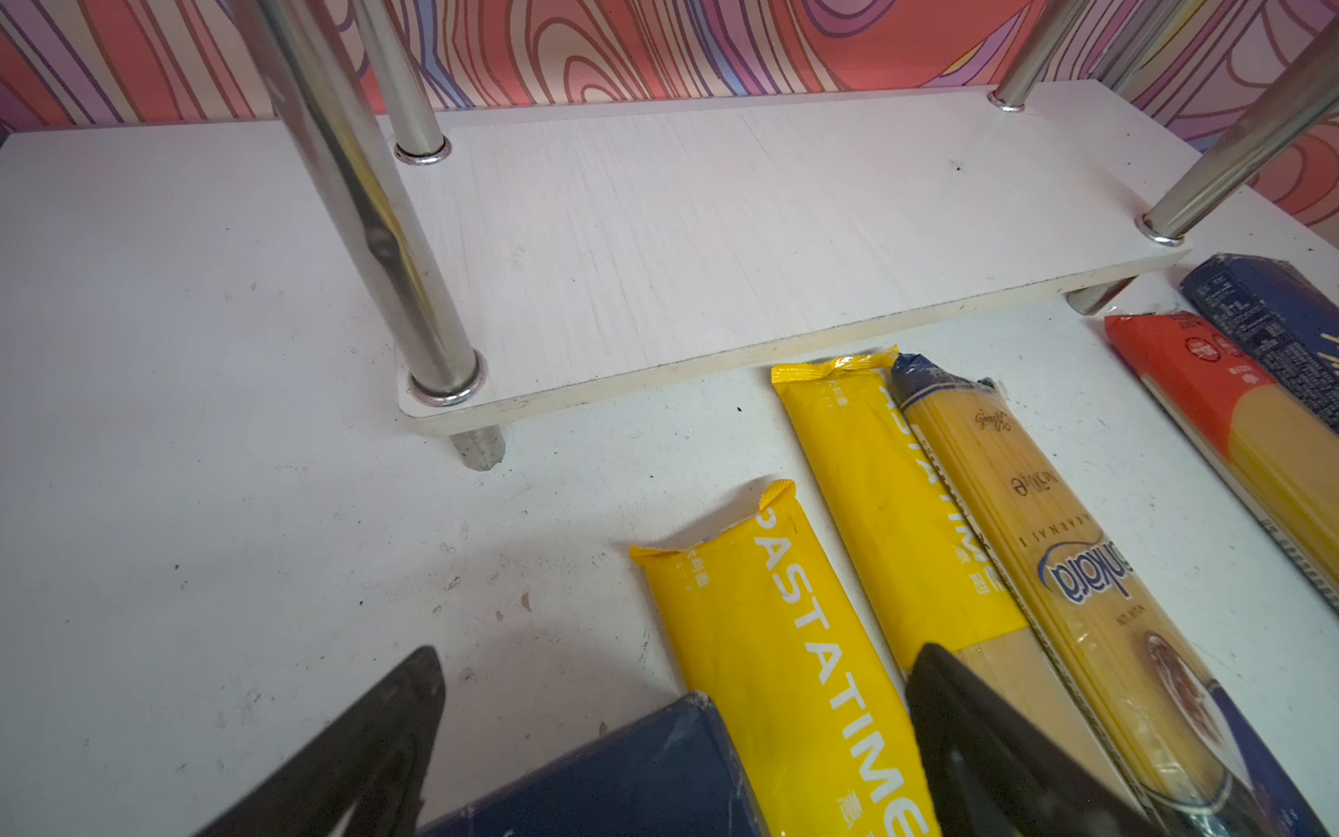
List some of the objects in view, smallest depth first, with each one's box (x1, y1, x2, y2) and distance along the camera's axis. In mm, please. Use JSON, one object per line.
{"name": "dark blue package", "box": [417, 693, 769, 837], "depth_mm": 131}
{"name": "yellow pasta package", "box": [891, 355, 1326, 837], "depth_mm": 184}
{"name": "yellow pasta package", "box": [630, 481, 940, 837], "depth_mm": 201}
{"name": "yellow pasta package", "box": [771, 349, 1134, 804], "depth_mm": 216}
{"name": "white shelf with metal legs", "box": [398, 89, 1188, 433], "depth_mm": 248}

